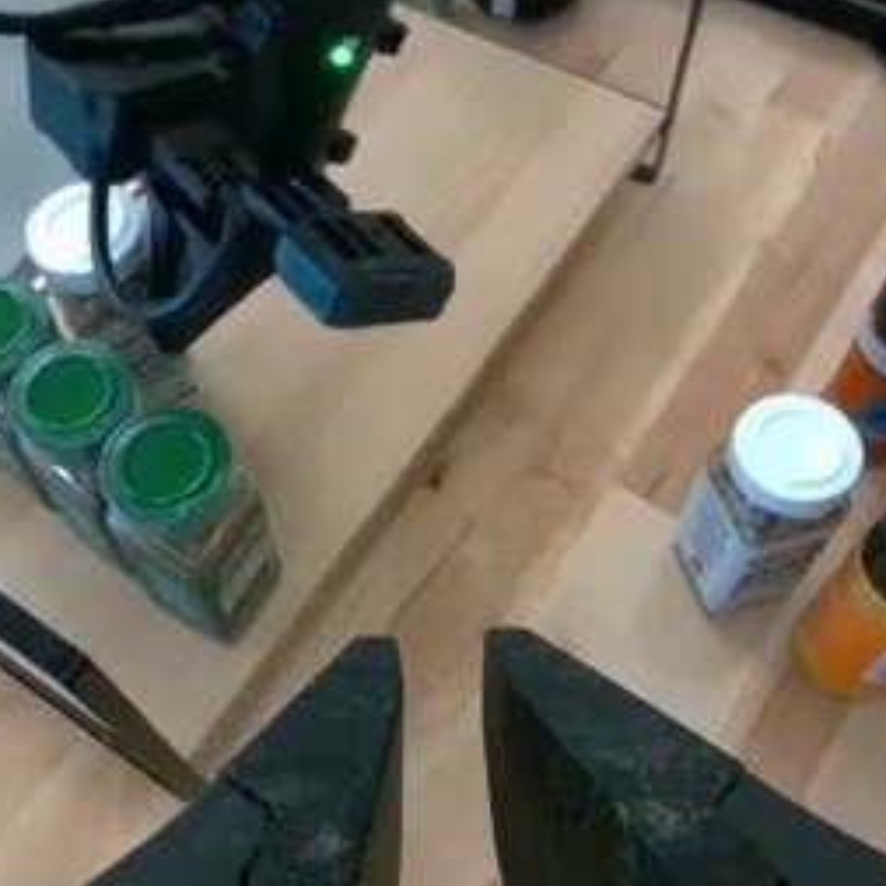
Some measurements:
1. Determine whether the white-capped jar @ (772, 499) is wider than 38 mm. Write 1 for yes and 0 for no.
1
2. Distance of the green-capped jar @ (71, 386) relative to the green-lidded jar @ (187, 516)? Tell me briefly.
The distance from the green-lidded jar @ (187, 516) to the green-capped jar @ (71, 386) is 65 mm.
